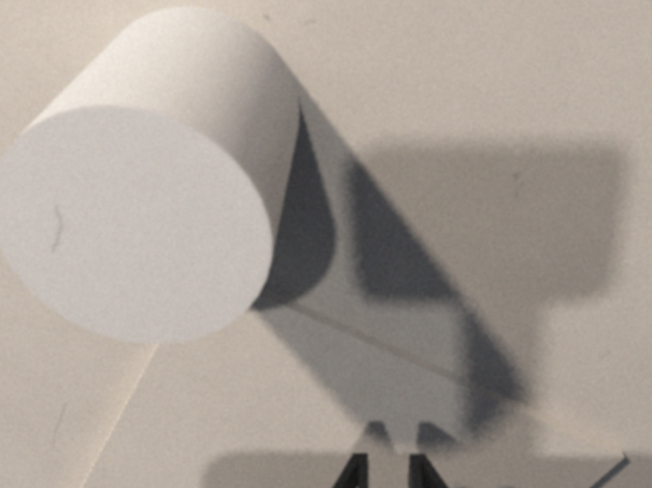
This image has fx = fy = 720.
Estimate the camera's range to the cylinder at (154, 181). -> 8.2 cm
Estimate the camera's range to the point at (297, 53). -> 11.5 cm
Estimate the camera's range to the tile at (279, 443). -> 15.8 cm
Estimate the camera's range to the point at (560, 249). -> 13.1 cm
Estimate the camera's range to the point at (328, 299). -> 14.0 cm
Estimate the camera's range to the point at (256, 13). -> 11.2 cm
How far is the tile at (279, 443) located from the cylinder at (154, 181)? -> 9.2 cm
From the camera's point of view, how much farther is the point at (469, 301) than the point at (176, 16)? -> 3.1 cm
